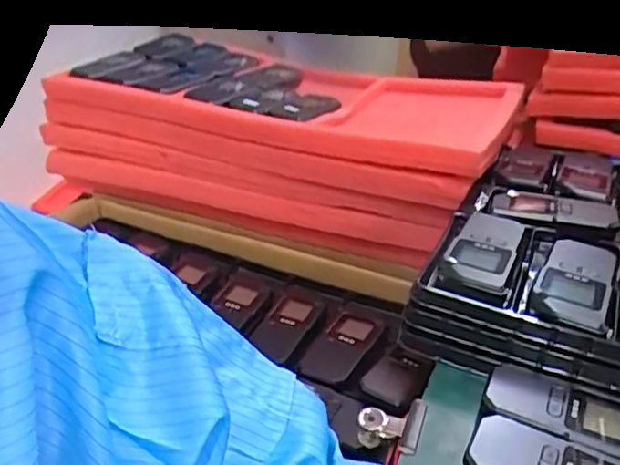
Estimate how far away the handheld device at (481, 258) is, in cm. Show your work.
Edges: (491, 215), (470, 287)
Real size ≈ 6.7 cm
Apparent size = √((491 − 470)² + (287 − 215)²) = 75 px
Focal length ≈ 630 px
Depth = focal length × real size ÷ apparent size = 630 × 6.7 ÷ 75 = 56.3 cm
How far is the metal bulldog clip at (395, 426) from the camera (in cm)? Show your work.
Edges: (356, 418), (424, 418)
Real size ≈ 4.9 cm
Apparent size = 424 − 356 = 68 px
Depth = focal length × real size ÷ apparent size = 630 × 4.9 ÷ 68 = 45.4 cm
